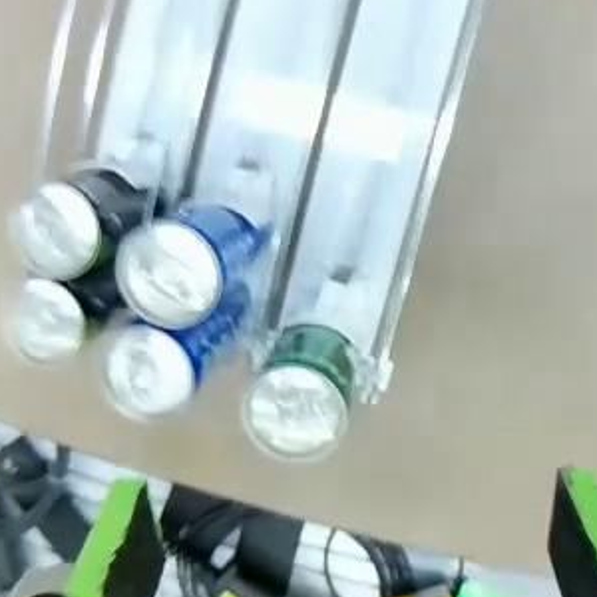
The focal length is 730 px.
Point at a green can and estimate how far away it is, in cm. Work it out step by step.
Position in the image: (297, 402)
Edge pixels: (261, 371), (347, 413)
Span in the image = sqrt((347 - 261)^2 + (413 - 371)^2) = 96 px
True span: about 4.6 cm
Depth = focal length * true span / span in the image = 730 * 4.6 / 96 = 35.0 cm
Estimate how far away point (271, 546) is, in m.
0.681
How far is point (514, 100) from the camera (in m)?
0.447
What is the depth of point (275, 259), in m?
0.468
